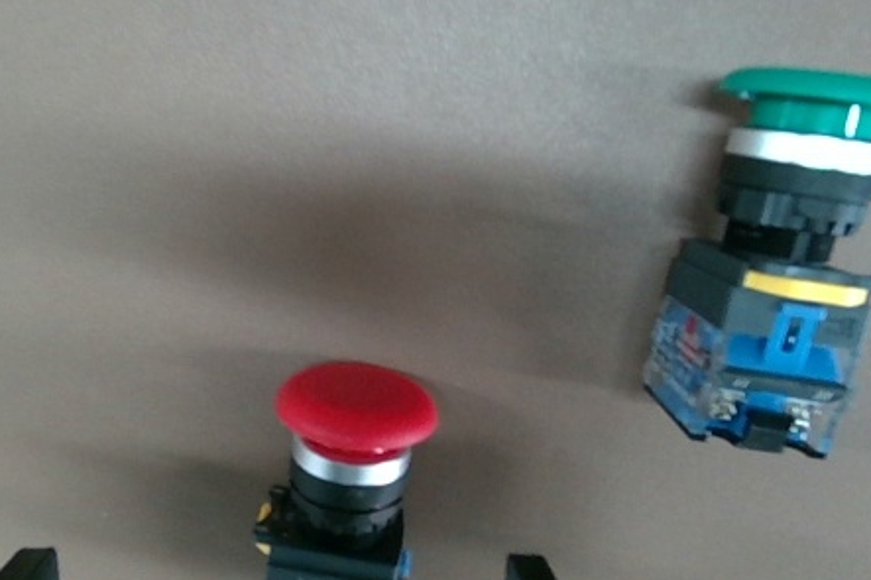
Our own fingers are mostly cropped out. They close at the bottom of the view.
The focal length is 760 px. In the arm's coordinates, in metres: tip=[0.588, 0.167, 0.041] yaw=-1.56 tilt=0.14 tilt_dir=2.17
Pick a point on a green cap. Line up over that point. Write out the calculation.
Green cap: at (826, 91)
Going straight down, the gripper lands at: (303, 526)
Error right in the picture ≈ 0.105 m
Error up in the picture ≈ 0.100 m
Picture right, in the arm's axes = (cos(yaw), sin(yaw)) = (cos(-1.56), sin(-1.56)) = (0.011, -1.000)
Picture up, in the arm's axes = (-sin(yaw), cos(yaw)) = (1.000, 0.011)
Move = error right × picture right + error up × picture up = 0.105 × (0.011, -1.000) + 0.100 × (1.000, 0.011) = (0.101, -0.104) m
Goal = tip + move = (0.588, 0.167) + (0.101, -0.104) = (0.689, 0.063) m
Length of the move = √(0.101² + (-0.104)²) = 0.145 m
Lined up before the move (within 0.02 m)? 0.145 ≥ 0.02, so no
